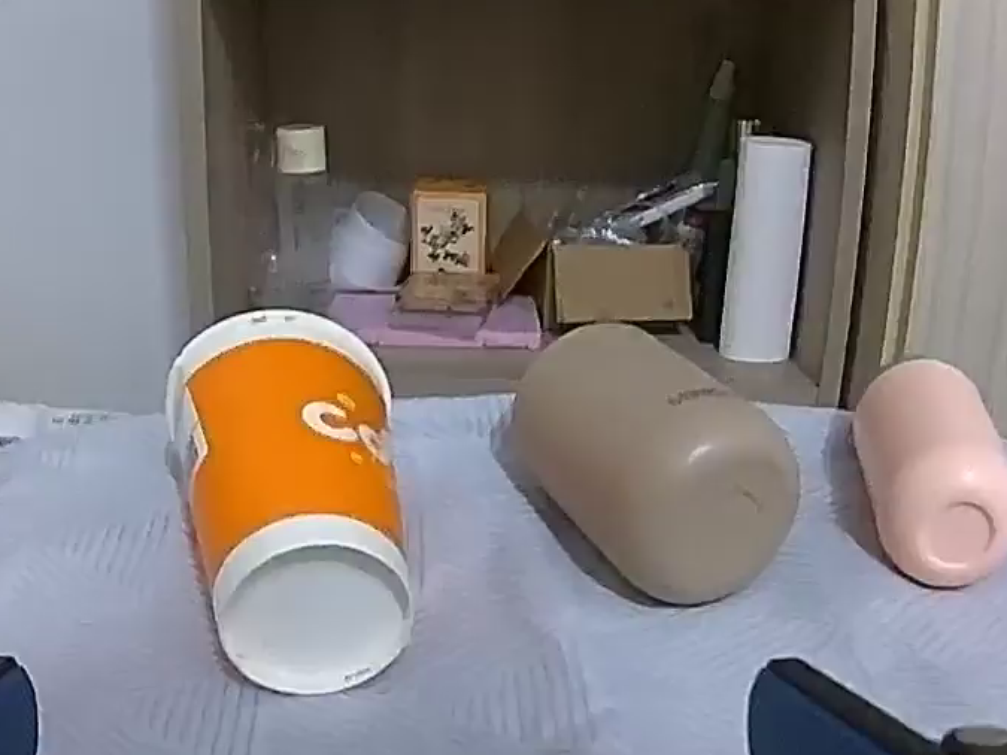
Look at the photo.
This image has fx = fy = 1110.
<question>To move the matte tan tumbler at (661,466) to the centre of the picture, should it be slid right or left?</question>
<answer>left</answer>
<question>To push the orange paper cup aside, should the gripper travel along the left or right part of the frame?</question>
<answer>left</answer>
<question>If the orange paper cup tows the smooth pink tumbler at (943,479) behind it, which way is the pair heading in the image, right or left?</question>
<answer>left</answer>
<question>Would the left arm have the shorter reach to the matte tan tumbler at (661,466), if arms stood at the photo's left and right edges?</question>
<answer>no</answer>
